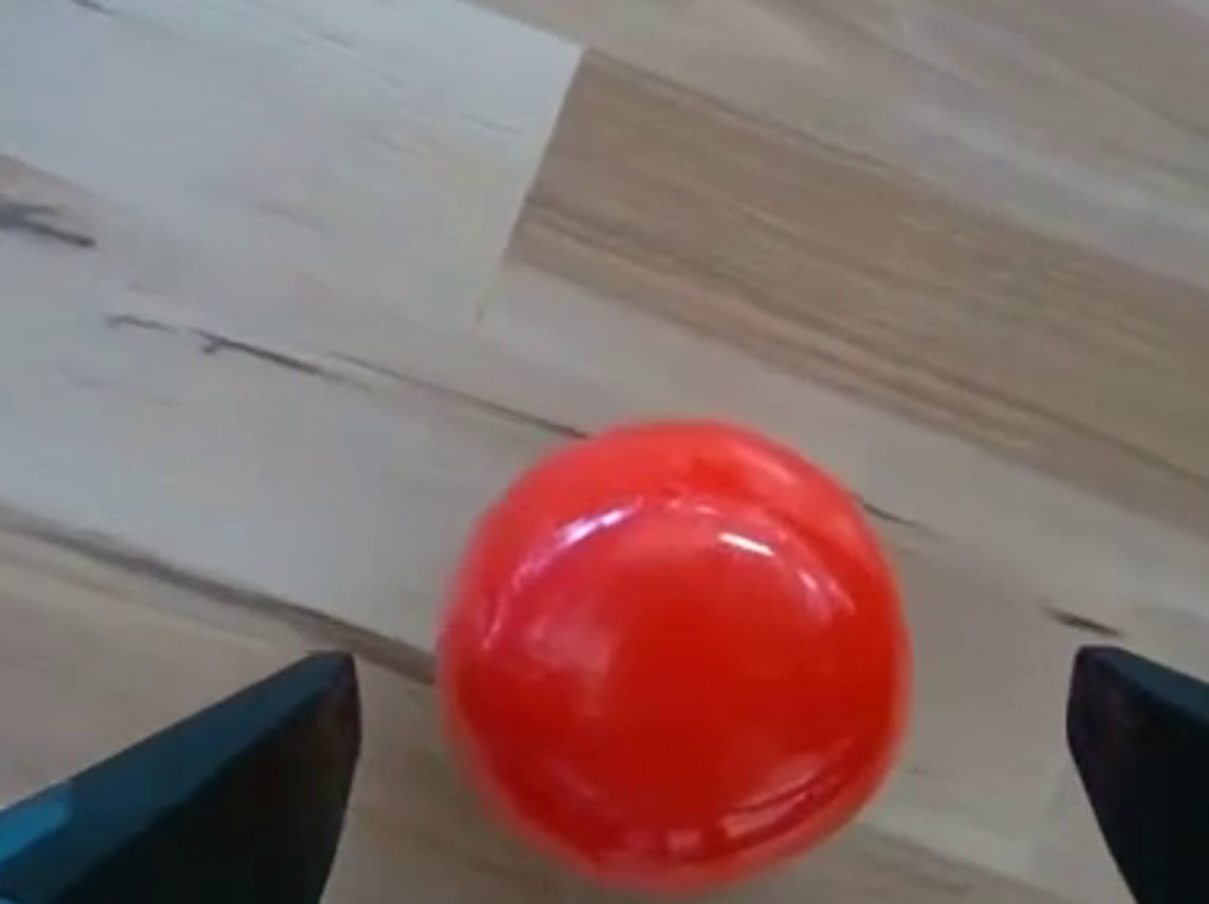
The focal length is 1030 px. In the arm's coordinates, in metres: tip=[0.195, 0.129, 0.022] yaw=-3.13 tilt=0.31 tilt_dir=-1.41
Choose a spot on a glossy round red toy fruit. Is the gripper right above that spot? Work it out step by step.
Glossy round red toy fruit: at (674, 648)
Going straight down, the gripper lands at: (723, 686)
Error right in the picture ≈ -0.006 m
Error up in the picture ≈ 0.004 m
Picture right, in the arm's axes = (cos(yaw), sin(yaw)) = (cos(-3.13), sin(-3.13)) = (-1.000, -0.012)
Picture up, in the arm's axes = (-sin(yaw), cos(yaw)) = (0.012, -1.000)
Move = error right * picture right + error up * picture up = -0.006 * (-1.000, -0.012) + 0.004 * (0.012, -1.000) = (0.006, -0.004) m
New position = tip + move = (0.195, 0.129) + (0.006, -0.004) = (0.201, 0.125) m
Distance to move = sqrt(0.006^2 + (-0.004)^2) = 0.007 m
Lined up (within 0.02 m)? 0.007 < 0.02, so yes
